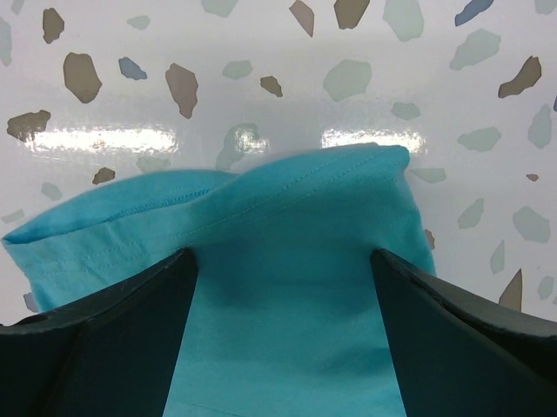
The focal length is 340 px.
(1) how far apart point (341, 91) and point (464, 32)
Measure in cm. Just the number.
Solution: 5.2
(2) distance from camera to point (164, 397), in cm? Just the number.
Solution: 11.1
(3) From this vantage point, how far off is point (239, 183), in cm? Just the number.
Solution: 14.1
